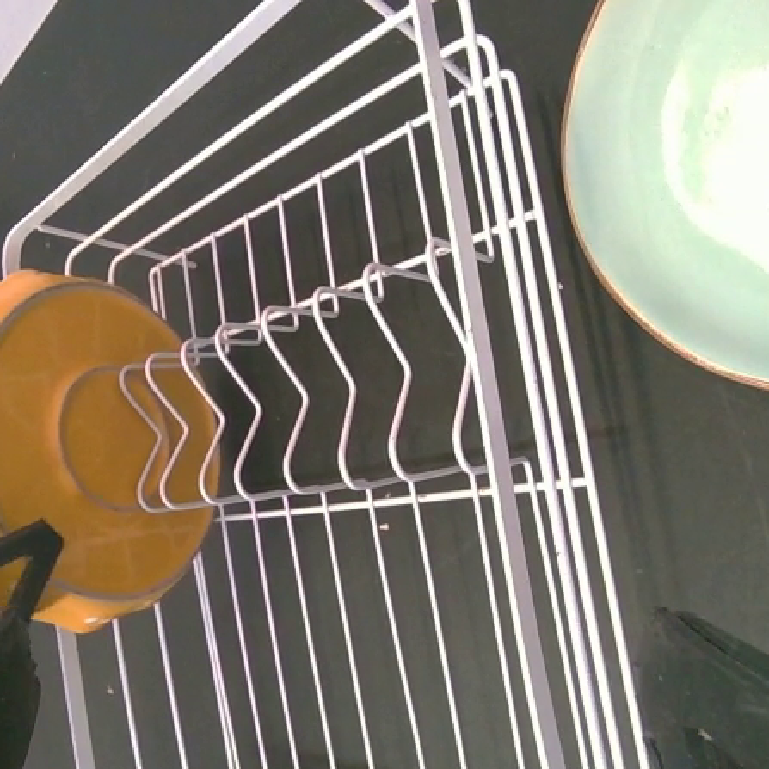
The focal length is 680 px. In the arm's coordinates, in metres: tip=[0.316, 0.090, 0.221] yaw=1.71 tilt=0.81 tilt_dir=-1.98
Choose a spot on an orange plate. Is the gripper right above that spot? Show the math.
Orange plate: pixel (26, 430)
Where the gripper would land: (713, 473)
Offset right in the image ~ -0.256 m
Offset up in the image ~ 0.013 m
Image right, in the arm's axes = (cos(yaw), sin(yaw)) = (cos(1.71), sin(1.71)) = (-0.139, 0.990)
Image up, in the arm's axes = (-sin(yaw), cos(yaw)) = (-0.990, -0.139)
Move = offset right * image right + offset up * image up = -0.256 * (-0.139, 0.990) + 0.013 * (-0.990, -0.139) = (0.023, -0.255) m
New position = tip + move = (0.316, 0.090) + (0.023, -0.255) = (0.339, -0.165) m
Distance to move = sqrt(0.023**2 + (-0.255)**2) = 0.256 m
Lined up (within 0.02 m)? 0.256 >= 0.02, so no
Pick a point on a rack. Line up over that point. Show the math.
Rack: pixel (413, 645)
Where the gripper would land: (713, 473)
Offset right in the image ~ -0.140 m
Offset up in the image ~ -0.106 m
Image right, in the arm's axes = (cos(yaw), sin(yaw)) = (cos(1.71), sin(1.71)) = (-0.139, 0.990)
Image up, in the arm's axes = (-sin(yaw), cos(yaw)) = (-0.990, -0.139)
Move = offset right * image right + offset up * image up = -0.140 * (-0.139, 0.990) + (-0.106) * (-0.990, -0.139) = (0.124, -0.124) m
New position = tip + move = (0.316, 0.090) + (0.124, -0.124) = (0.440, -0.034) m
Distance to move = sqrt(0.124**2 + (-0.124)**2) = 0.175 m
Already lined up (within 0.02 m)? 0.175 >= 0.02, so no
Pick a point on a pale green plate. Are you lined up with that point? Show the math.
Pale green plate: pixel (719, 121)
Where the gripper would land: (713, 473)
Offset right in the image ~ 0.001 m
Offset up in the image ~ 0.127 m
Image right, in the arm's axes = (cos(yaw), sin(yaw)) = (cos(1.71), sin(1.71)) = (-0.139, 0.990)
Image up, in the arm's axes = (-sin(yaw), cos(yaw)) = (-0.990, -0.139)
Move = offset right * image right + offset up * image up = 0.001 * (-0.139, 0.990) + 0.127 * (-0.990, -0.139) = (-0.126, -0.017) m
New position = tip + move = (0.316, 0.090) + (-0.126, -0.017) = (0.190, 0.073) m
Distance to move = sqrt((-0.126)**2 + (-0.017)**2) = 0.127 m
Lined up (within 0.02 m)? 0.127 >= 0.02, so no
